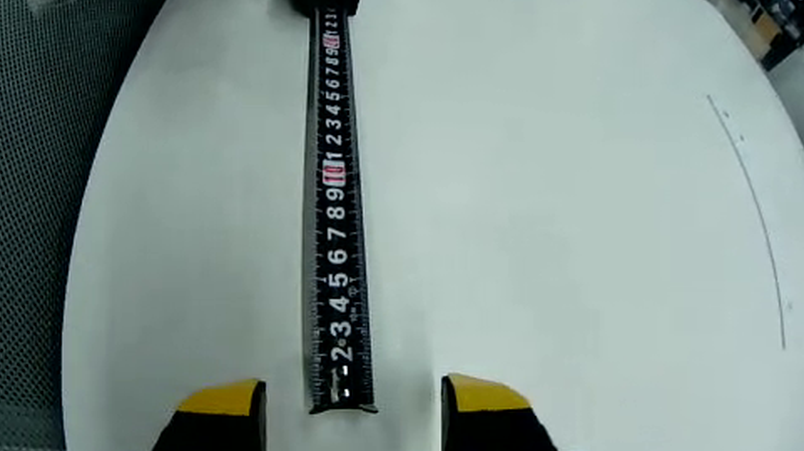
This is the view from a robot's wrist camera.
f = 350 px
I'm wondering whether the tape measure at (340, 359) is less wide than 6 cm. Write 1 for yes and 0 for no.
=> 1
